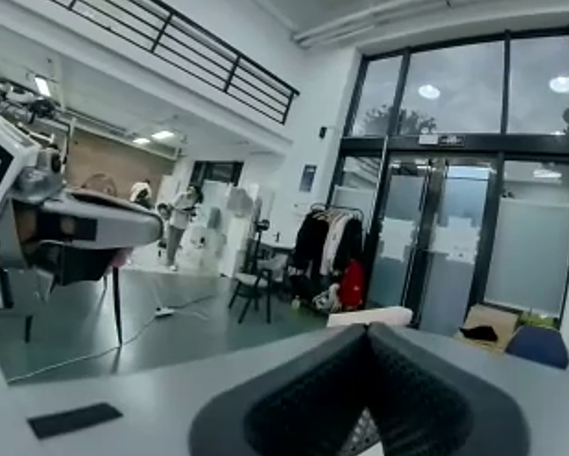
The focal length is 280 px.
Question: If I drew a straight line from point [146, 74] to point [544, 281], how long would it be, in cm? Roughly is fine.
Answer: Roughly 554 centimetres.

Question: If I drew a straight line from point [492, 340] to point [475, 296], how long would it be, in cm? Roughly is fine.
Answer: Roughly 73 centimetres.

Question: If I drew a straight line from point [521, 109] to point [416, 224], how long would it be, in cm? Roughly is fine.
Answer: Roughly 205 centimetres.

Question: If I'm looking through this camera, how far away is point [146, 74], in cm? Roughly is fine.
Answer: Roughly 353 centimetres.

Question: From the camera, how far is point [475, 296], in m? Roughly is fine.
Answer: Roughly 2.66 metres.

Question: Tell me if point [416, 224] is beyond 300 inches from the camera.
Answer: No.

